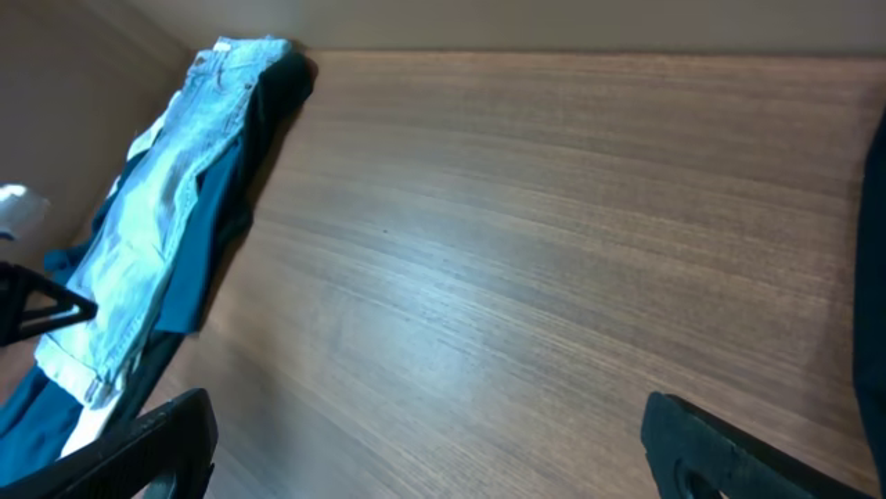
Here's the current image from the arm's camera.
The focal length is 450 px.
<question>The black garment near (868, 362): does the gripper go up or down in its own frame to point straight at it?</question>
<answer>It's down in the gripper's frame.</answer>
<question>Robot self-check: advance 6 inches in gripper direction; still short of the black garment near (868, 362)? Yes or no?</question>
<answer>no</answer>
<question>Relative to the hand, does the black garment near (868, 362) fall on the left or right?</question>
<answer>Pretty sure it's right.</answer>
